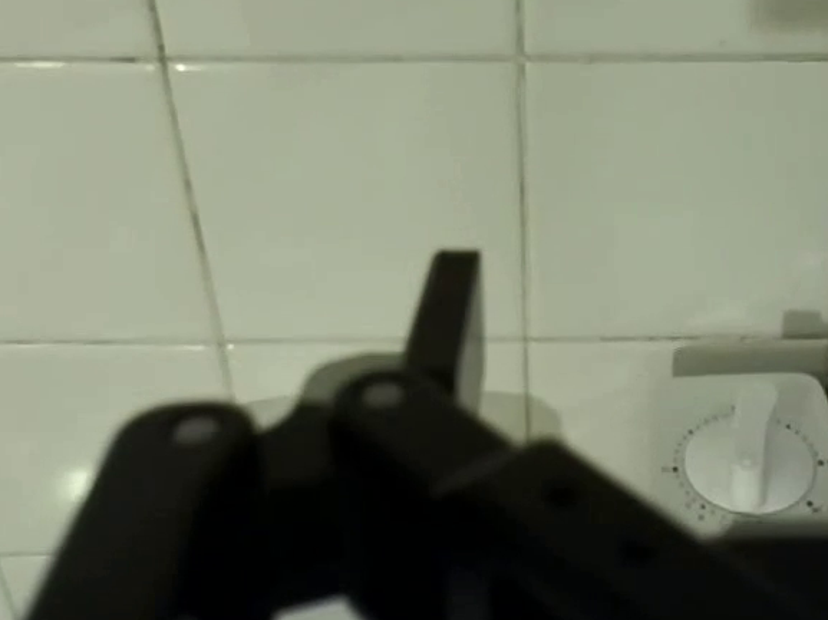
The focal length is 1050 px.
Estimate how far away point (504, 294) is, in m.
0.38
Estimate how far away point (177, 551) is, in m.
0.09
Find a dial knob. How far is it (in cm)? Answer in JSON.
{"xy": [749, 459], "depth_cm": 30.9}
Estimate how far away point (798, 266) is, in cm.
37.4
